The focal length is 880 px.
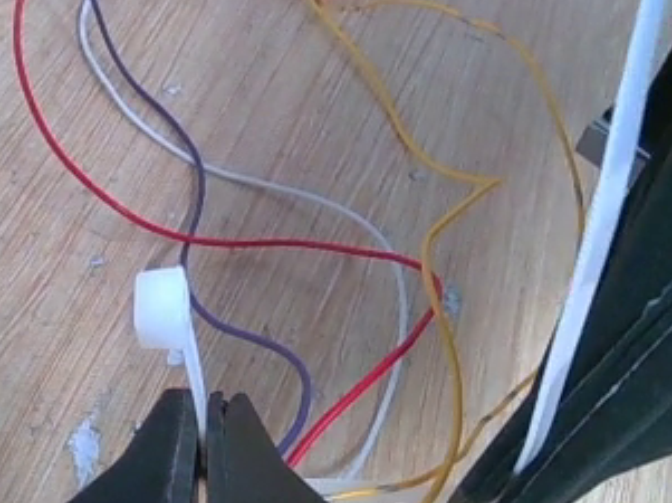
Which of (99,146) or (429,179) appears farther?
(429,179)

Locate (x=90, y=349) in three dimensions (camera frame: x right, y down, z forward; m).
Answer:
(-0.064, 0.026, 0.222)

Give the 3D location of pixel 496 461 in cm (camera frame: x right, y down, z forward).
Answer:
(2.7, 3.6, 15.4)

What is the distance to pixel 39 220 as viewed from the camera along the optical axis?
0.237 m

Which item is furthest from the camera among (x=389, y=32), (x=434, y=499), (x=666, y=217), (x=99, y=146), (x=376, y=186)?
(x=389, y=32)

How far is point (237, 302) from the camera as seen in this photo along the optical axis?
0.804ft

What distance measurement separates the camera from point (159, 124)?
269 mm

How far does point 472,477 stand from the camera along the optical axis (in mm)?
157

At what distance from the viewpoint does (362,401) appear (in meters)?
0.243

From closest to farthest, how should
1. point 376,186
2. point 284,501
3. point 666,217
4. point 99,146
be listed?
1. point 284,501
2. point 666,217
3. point 99,146
4. point 376,186

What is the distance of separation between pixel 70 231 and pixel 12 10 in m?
0.085

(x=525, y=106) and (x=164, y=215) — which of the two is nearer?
(x=164, y=215)

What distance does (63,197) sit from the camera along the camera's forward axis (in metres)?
0.244

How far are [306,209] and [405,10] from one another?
10.3 centimetres

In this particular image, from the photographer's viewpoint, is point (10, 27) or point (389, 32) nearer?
point (10, 27)

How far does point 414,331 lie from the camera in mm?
260

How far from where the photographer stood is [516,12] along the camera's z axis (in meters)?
0.353

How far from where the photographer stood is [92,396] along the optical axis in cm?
21.6

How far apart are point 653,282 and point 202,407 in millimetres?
74

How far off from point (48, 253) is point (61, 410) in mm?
46

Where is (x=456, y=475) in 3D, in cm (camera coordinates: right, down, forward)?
(3.2, 6.1, 24.1)

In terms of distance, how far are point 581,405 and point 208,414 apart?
6.3cm

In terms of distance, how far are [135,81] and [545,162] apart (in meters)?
0.142
